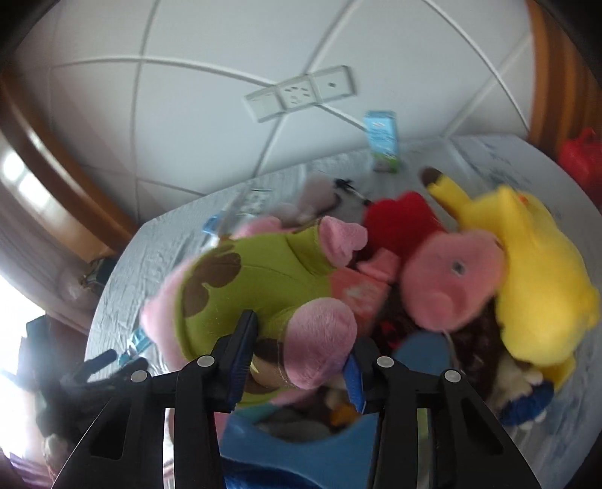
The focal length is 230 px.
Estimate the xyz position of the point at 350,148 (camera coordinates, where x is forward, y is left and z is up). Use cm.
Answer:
(59.5, -15.4, 30.9)

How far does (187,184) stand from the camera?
0.689 meters

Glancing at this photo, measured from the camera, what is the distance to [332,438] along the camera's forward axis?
155 mm

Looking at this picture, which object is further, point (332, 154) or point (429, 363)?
point (332, 154)

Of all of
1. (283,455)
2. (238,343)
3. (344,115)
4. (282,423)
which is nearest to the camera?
(238,343)

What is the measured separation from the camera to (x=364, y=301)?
211 millimetres

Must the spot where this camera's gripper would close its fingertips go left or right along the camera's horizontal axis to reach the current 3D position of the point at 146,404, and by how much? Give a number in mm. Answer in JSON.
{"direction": "left", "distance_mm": 48}

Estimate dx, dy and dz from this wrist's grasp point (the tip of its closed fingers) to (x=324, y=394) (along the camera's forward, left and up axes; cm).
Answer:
(8.7, -2.8, -11.0)

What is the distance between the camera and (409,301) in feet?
0.665

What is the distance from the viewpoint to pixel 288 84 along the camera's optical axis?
43.7cm

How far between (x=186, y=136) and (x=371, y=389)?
2.304 ft

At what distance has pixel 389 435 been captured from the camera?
0.043 meters

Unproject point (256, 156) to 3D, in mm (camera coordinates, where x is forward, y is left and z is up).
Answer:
(618, 117, 292)

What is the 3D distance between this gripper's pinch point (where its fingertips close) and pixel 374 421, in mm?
124

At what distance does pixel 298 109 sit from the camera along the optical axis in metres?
0.496

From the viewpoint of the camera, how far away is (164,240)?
1.832 ft

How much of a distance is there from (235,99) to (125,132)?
37.1cm

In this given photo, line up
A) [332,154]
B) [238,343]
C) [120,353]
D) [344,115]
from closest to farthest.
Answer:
[238,343] → [120,353] → [344,115] → [332,154]

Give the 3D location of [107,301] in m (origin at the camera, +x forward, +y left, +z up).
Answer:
(0.538, 0.595, -0.138)

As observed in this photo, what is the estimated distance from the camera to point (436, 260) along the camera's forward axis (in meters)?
0.183

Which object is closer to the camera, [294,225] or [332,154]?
[294,225]

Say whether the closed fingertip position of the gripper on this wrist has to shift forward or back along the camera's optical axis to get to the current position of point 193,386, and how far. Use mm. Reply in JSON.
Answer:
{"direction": "back", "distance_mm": 69}

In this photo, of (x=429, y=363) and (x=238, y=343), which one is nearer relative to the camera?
(x=238, y=343)

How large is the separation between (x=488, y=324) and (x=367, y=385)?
0.203 m

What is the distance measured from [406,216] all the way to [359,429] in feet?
0.730

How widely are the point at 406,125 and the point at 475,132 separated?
0.251m

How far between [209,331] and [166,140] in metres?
0.667
